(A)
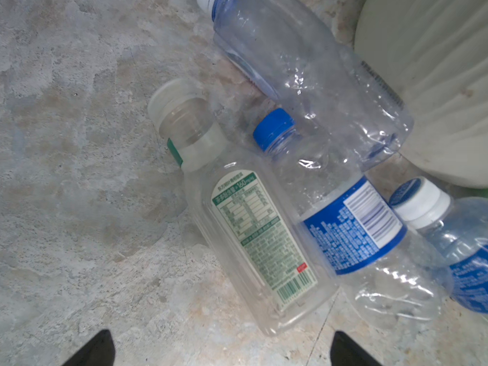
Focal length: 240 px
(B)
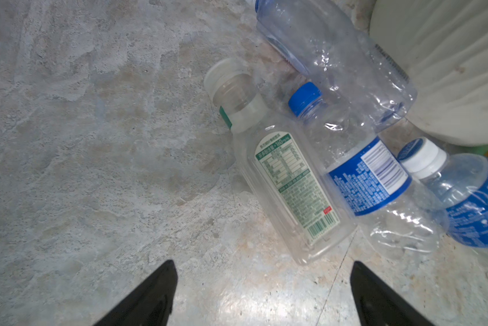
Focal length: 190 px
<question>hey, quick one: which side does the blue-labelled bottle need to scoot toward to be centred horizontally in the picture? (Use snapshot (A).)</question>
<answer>Left</answer>
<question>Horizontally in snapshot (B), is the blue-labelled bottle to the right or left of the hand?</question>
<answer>Right</answer>
